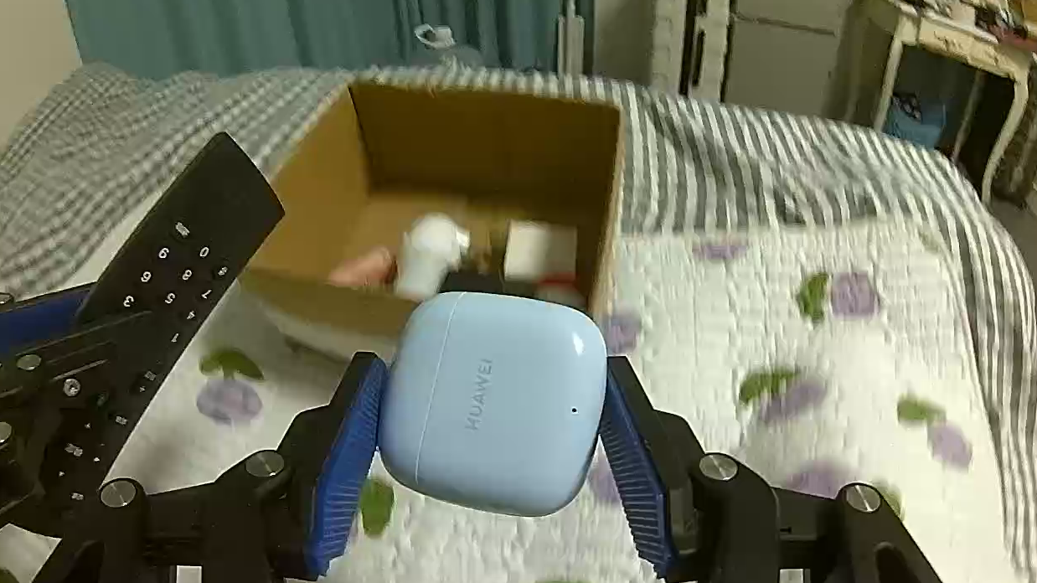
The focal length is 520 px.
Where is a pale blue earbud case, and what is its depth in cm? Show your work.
Position in the image: (493, 396)
Endpoints: (388, 383), (599, 420)
Size in pixels = √((599 - 388)² + (420 - 383)²) = 214 px
True size ≈ 4.4 cm
Distance from the camera = focal length · true size / size in pixels = 520 · 4.4 / 214 = 10.7 cm
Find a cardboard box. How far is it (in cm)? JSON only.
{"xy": [391, 155], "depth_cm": 43.9}
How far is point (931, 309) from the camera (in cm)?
28.0
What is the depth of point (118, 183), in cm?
45.3
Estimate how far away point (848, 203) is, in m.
0.357
